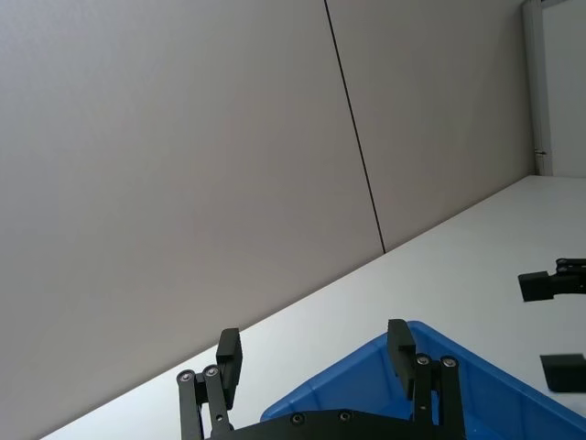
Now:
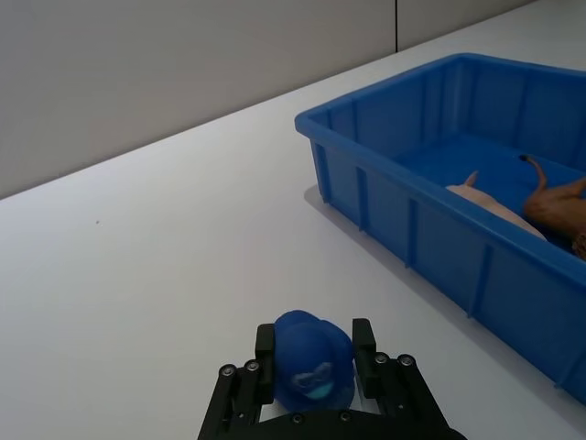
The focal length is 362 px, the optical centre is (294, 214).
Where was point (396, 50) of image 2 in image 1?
[384, 251]
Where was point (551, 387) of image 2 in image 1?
out of view
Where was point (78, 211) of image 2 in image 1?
out of view
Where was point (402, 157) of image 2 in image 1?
hidden
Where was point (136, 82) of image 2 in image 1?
[149, 325]
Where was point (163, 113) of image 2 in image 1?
[173, 345]
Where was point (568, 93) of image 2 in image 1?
[501, 387]
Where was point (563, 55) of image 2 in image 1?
[531, 263]
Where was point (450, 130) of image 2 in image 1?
hidden
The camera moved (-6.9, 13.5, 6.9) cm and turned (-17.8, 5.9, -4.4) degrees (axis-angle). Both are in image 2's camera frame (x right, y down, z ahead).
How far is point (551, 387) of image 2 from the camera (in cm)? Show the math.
Same point in image 1: out of view, so can't triangulate
Depth by eye ≈ 15.9 cm
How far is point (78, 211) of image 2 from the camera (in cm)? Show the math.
Same point in image 1: out of view, so can't triangulate
Depth by eye ≈ 33.5 cm
